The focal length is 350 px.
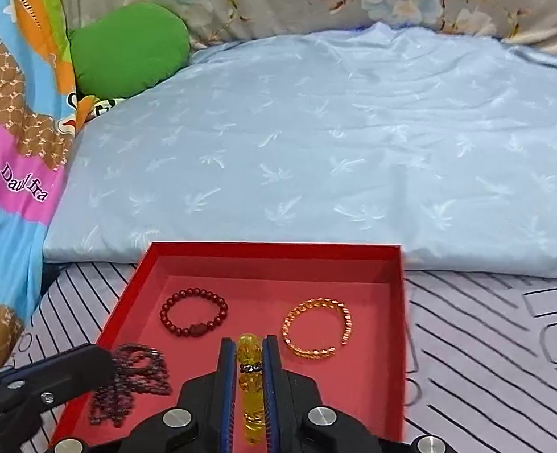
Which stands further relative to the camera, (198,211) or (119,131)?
(119,131)

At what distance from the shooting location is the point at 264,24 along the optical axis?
892 millimetres

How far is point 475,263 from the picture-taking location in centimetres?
28.7

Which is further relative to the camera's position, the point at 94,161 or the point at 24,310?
the point at 94,161

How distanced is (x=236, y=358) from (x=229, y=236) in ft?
0.784

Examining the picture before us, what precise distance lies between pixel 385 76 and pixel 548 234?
464 millimetres

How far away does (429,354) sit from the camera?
0.824ft

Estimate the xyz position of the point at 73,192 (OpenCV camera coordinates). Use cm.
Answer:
(-31.1, -5.9, 47.3)

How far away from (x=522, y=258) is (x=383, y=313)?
151mm

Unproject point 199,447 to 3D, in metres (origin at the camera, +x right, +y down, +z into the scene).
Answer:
(-0.017, 0.049, 0.066)

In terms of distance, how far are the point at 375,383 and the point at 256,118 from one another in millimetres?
433

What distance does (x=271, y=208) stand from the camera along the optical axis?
0.372 m

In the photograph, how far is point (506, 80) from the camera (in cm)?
59.2

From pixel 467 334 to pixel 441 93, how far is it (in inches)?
18.02

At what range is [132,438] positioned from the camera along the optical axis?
0.208 feet

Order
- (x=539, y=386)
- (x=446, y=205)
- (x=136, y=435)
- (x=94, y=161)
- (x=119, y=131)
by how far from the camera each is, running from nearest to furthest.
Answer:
(x=136, y=435)
(x=539, y=386)
(x=446, y=205)
(x=94, y=161)
(x=119, y=131)

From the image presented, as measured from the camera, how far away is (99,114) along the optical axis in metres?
0.755

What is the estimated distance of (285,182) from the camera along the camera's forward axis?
400 mm

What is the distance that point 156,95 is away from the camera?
2.502ft

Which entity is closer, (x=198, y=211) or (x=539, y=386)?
(x=539, y=386)

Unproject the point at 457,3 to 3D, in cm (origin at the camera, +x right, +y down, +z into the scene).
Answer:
(49.7, -62.0, 73.0)

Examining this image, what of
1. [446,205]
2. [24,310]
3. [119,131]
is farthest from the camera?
[119,131]

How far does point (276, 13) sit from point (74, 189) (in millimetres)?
730
